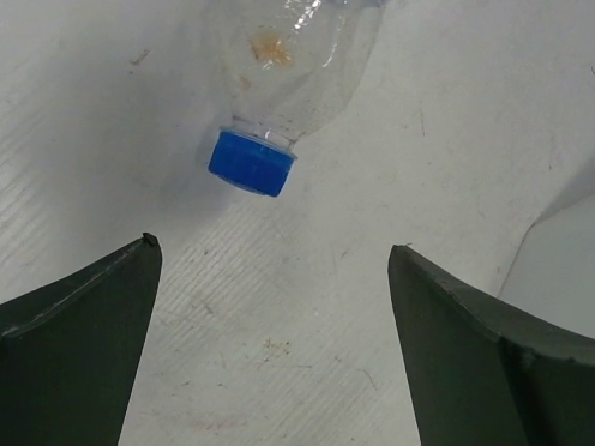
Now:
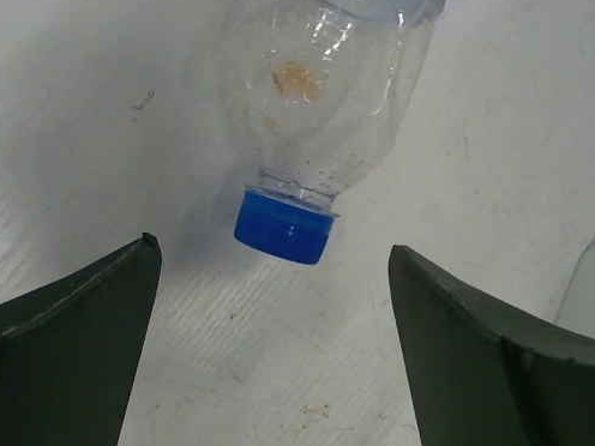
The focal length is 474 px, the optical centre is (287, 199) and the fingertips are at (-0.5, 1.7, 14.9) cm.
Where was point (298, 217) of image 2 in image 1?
[262, 154]
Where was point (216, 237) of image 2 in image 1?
[195, 179]
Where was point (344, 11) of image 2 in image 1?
out of view
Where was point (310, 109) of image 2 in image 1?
[279, 70]
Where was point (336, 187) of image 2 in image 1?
[297, 134]
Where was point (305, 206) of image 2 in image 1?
[269, 145]
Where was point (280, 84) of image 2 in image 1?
[255, 50]
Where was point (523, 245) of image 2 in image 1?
[473, 215]
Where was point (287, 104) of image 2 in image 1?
[260, 67]
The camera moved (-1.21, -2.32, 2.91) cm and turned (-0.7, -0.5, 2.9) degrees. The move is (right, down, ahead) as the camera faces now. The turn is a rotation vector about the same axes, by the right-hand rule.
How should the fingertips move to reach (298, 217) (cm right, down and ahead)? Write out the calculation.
Same point in image 1: (262, 154)
Lens distortion: small
Without the rotation = (262, 154) rotated by (0.7, 0.5, -2.9) degrees = (264, 149)
Shift in y = 149 - 217 = -68 px
Pixels from centre = 149 - 199 = -50 px
Depth = (focal length · move down - pixels from centre · move ahead) / shift = (474 · (-2.32) - (-50) · 2.91) / (-68) = (-1099.68 - (-145.5)) / (-68) = -954.18 / (-68) = 14.0 cm
Right of the camera = (x - centre x) · depth / focal length = (298 - 287) · 14.0 / 474 = 0.3 cm
Down from the camera = (y - centre y) · depth / focal length = (217 - 199) · 14.0 / 474 = 0.5 cm
From the fingertips = (right, down, depth) - fingertips = (0.3, 0.5, 14.0) - (-0.5, 1.7, 14.9) = (0.8, -1.2, -0.9) cm
If I closed now, would that point be between the fingertips? maybe
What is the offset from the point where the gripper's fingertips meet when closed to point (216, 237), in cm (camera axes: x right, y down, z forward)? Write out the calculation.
Same point in image 1: (195, 179)
Lens distortion: small
Without the rotation = (195, 179) rotated by (0.7, 0.5, -2.9) degrees = (198, 178)
Shift in y = 178 - 237 = -59 px
Pixels from centre = 178 - 199 = -21 px
Depth = (focal length · move down - pixels from centre · move ahead) / shift = (474 · (-2.32) - (-21) · 2.91) / (-59) = (-1099.68 - (-61.11)) / (-59) = -1038.57 / (-59) = 17.6 cm
Right of the camera = (x - centre x) · depth / focal length = (216 - 287) · 17.6 / 474 = -2.6 cm
Down from the camera = (y - centre y) · depth / focal length = (237 - 199) · 17.6 / 474 = 1.4 cm
From the fingertips = (right, down, depth) - fingertips = (-2.6, 1.4, 17.6) - (-0.5, 1.7, 14.9) = (-2.1, -0.3, 2.7) cm
If I closed now, would that point be between the fingertips? no
